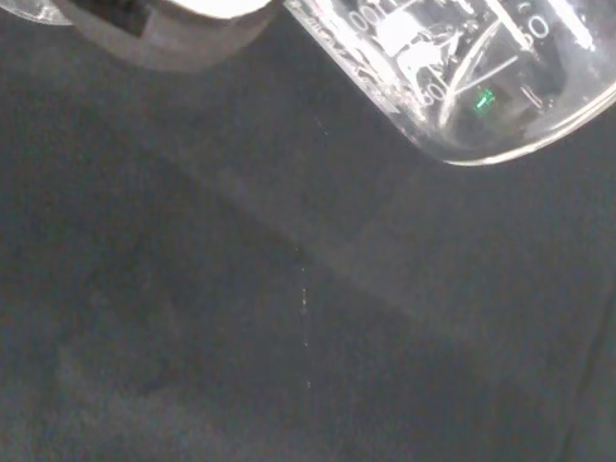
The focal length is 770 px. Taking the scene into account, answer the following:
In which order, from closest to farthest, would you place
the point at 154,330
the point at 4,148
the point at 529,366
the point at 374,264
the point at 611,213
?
the point at 4,148, the point at 154,330, the point at 374,264, the point at 529,366, the point at 611,213

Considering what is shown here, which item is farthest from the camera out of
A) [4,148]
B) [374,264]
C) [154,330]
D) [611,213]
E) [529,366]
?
[611,213]

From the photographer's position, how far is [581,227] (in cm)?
37.0

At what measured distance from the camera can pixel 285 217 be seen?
28.9 centimetres

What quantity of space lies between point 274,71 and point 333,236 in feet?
0.219

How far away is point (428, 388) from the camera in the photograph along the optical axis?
31.9 centimetres

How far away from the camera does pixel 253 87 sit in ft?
0.932

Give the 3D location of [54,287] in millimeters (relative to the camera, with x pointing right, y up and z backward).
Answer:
(-79, -18, -247)

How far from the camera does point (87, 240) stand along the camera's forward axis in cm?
25.2

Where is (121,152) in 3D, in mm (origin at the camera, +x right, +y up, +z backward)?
(-62, 26, -259)

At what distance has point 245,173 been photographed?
11.08 inches

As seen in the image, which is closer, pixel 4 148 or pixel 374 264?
pixel 4 148

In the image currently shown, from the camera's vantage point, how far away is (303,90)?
295 mm

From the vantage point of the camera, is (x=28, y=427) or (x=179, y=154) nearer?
(x=28, y=427)

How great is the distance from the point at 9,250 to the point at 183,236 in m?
0.056

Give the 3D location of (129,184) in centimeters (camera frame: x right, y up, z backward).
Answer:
(-5.9, 1.5, -26.0)

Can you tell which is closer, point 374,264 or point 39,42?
point 39,42

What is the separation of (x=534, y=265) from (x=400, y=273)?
0.076 m

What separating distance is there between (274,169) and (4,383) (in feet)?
0.379

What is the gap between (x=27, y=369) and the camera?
0.793 ft

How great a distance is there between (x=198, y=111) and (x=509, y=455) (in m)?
0.202

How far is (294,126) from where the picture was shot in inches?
11.51

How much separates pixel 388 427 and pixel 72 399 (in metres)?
0.125
